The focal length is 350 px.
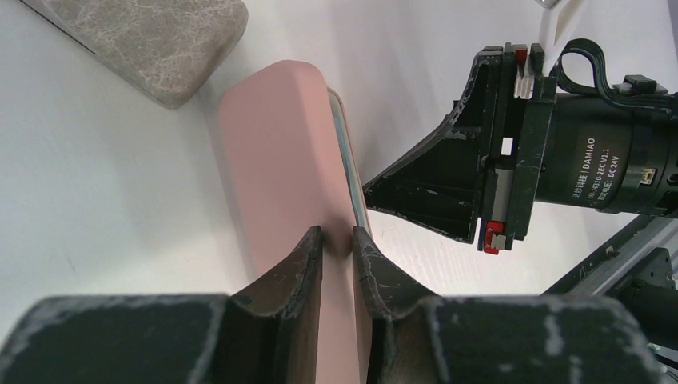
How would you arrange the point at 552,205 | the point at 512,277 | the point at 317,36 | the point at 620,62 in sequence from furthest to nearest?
the point at 620,62 → the point at 552,205 → the point at 512,277 → the point at 317,36

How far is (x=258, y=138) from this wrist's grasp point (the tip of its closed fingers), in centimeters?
5.8

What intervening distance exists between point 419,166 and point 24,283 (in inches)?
8.08

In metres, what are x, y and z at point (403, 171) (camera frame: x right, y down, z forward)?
(0.035, -0.014, 0.199)

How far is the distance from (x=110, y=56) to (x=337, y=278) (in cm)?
14.3

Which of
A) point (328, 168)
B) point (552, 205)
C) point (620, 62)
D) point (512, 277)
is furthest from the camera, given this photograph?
point (620, 62)

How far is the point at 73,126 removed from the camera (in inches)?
6.76

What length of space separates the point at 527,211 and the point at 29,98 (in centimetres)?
24.6

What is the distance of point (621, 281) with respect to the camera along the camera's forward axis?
1.284 feet

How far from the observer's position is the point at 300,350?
0.070 m

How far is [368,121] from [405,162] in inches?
2.60

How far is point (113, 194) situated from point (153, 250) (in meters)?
0.035

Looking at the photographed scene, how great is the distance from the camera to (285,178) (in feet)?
0.514

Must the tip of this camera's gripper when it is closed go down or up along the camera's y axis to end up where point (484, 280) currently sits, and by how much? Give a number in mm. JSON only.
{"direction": "down", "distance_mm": 58}

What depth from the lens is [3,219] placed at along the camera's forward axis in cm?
16.0

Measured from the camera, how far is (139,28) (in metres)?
0.156

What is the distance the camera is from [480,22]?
302mm

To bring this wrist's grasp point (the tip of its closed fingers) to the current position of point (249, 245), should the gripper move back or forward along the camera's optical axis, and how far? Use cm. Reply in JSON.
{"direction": "forward", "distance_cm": 6.1}

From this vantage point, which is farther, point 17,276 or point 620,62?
point 620,62

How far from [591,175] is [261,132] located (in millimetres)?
155

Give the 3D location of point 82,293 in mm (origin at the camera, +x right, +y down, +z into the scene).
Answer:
(-131, 50, 173)

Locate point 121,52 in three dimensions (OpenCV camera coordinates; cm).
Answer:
(-9.9, -6.4, 15.3)

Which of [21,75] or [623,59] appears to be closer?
[21,75]

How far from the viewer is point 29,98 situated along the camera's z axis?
164 millimetres

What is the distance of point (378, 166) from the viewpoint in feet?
0.829

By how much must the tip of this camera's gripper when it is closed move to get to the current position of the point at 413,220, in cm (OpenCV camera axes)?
(4.6, -0.2, 5.9)
